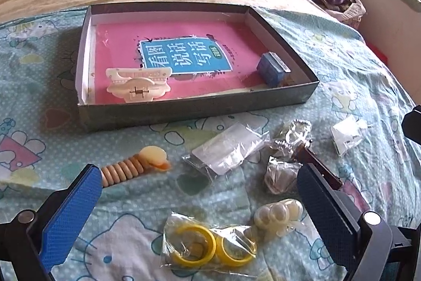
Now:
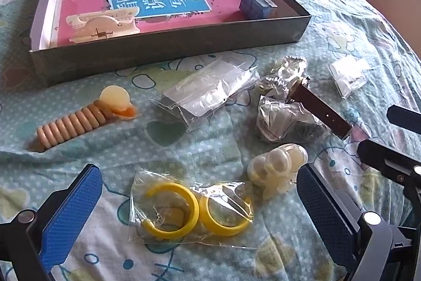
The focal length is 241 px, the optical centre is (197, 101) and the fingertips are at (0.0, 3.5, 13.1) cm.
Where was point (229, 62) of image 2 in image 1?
[246, 126]
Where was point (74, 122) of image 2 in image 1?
[118, 171]
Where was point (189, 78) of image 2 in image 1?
[213, 140]
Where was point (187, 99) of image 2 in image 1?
[212, 160]
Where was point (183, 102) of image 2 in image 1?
[209, 163]
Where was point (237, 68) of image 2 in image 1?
[252, 133]
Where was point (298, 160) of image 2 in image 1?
[295, 212]
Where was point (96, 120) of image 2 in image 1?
[136, 170]
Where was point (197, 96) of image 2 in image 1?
[220, 158]
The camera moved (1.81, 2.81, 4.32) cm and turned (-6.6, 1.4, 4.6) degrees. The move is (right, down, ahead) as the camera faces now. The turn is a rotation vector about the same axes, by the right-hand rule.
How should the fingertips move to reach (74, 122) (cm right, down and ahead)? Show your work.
In image 1: (118, 171)
Lens distortion: too large to triangulate
Estimated depth ≈ 15.3 cm
Right of the camera ≈ -8.6 cm
Down from the camera ≈ 1.5 cm
Offset = (right, down, depth) − fingertips = (-8.6, 1.5, 15.3) − (0.0, 3.5, 13.1) = (-8.6, -2.0, 2.2) cm
Is that point where the fingertips would close? no
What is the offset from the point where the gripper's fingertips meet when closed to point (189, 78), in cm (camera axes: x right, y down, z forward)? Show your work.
In image 1: (213, 140)
Lens distortion: small
Without the rotation = (213, 140) rotated by (6.6, -1.4, -4.6) degrees = (209, 111)
Shift in y = 111 − 78 = 33 px
Pixels from centre = 111 − 101 = 10 px
Depth = (focal length × move down − pixels from centre × move ahead) / shift = (241 × 2.81 − 10 × 4.32) / 33 = (677.21 − 43.2) / 33 = 634.01 / 33 = 19.2 cm
Right of the camera = (x − centre x) × depth / focal length = (189 − 197) × 19.2 / 241 = -0.6 cm
Down from the camera = (y − centre y) × depth / focal length = (78 − 101) × 19.2 / 241 = -1.8 cm
Offset = (right, down, depth) − fingertips = (-0.6, -1.8, 19.2) − (0.0, 3.5, 13.1) = (-0.6, -5.3, 6.1) cm
Is that point where the fingertips would close? no
